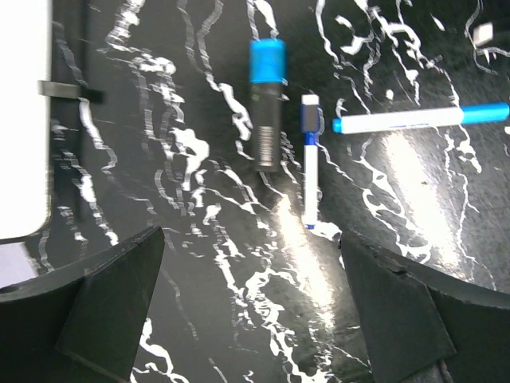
Measured left/right from the fingertips, the smaller blue-and-white marker located at (311, 108) sits 45mm right.
The forward offset of the smaller blue-and-white marker located at (311, 108) from the gripper's fingertips along the gripper's pointing direction is 133mm.
The approach depth from the fingertips to the blue-capped marker located at (266, 52) is about 164mm.
